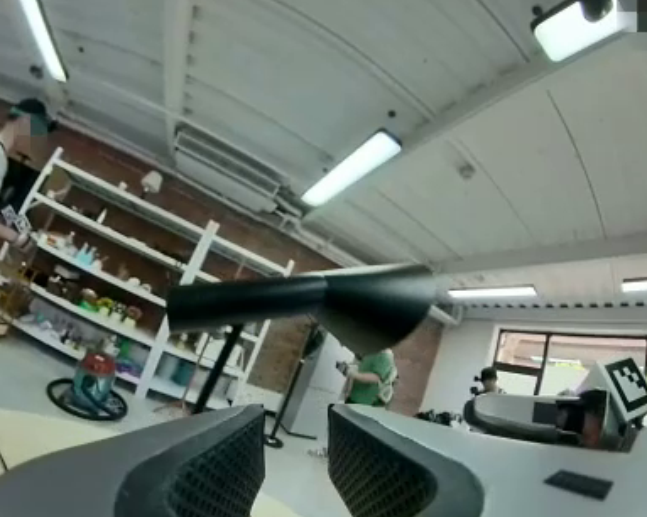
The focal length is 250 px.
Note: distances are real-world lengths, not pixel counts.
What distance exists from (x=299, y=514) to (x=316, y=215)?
2.96m

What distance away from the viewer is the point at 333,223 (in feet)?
11.76

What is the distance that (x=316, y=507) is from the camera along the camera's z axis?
1346 mm

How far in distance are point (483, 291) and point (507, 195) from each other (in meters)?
1.48

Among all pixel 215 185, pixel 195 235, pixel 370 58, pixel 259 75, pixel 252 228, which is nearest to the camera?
pixel 370 58

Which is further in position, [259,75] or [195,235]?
[195,235]

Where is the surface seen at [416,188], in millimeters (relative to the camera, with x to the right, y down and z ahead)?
(895, -679, 2395)

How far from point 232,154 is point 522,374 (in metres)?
5.41

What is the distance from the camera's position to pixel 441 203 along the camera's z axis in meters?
2.45

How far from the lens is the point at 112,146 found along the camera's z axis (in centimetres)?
257.6

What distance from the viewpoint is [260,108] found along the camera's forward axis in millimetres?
2066

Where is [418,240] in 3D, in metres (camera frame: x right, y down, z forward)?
(1.223, -0.239, 3.245)

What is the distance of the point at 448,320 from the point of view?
14.788 ft

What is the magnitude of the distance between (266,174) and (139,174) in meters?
1.73

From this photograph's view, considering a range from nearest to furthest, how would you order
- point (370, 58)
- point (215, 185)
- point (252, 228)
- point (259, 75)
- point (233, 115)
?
point (370, 58) < point (259, 75) < point (233, 115) < point (215, 185) < point (252, 228)

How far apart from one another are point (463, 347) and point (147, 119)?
6.16 metres

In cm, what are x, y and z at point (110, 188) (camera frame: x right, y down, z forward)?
(-210.4, -76.7, 202.2)

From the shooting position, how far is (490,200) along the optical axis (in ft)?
7.00

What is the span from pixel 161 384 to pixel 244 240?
2.03 metres

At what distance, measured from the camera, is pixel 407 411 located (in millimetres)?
4331

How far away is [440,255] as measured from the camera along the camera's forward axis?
336.3 cm

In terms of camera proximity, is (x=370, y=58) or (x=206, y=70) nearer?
(x=370, y=58)

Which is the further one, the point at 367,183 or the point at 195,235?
the point at 195,235
